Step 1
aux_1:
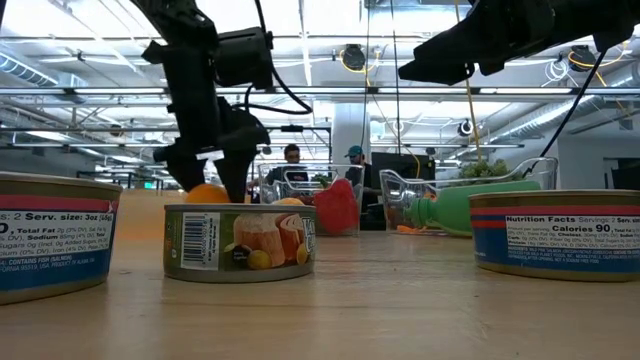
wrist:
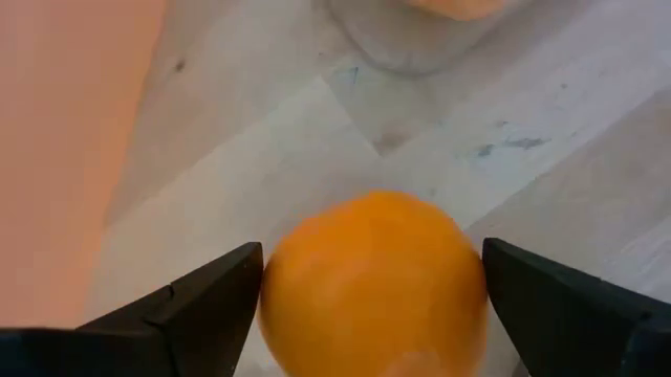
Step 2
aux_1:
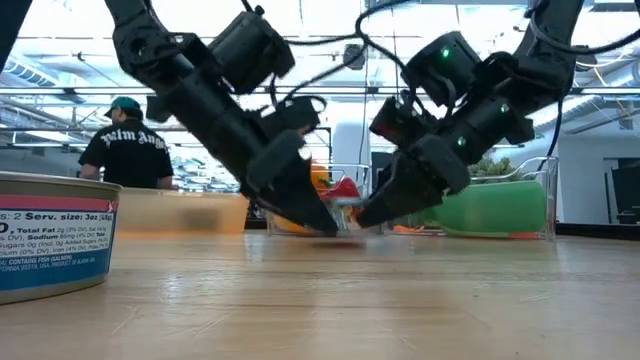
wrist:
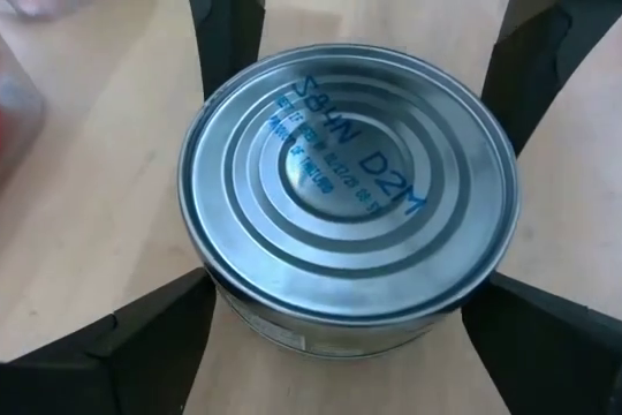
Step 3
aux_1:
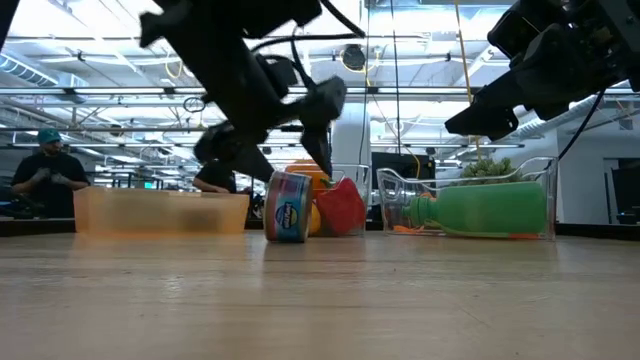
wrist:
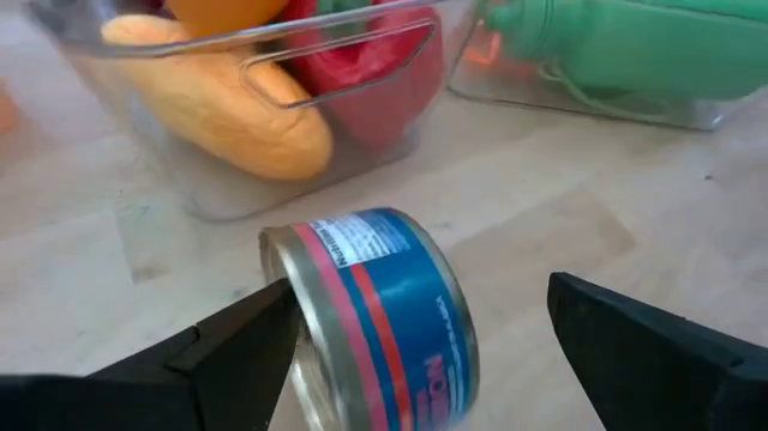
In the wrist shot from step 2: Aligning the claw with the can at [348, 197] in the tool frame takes 0.1 cm to the right and 3.0 cm up.
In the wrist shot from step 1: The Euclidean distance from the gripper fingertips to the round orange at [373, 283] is 2.3 cm.
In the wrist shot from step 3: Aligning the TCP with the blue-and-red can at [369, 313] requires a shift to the left.
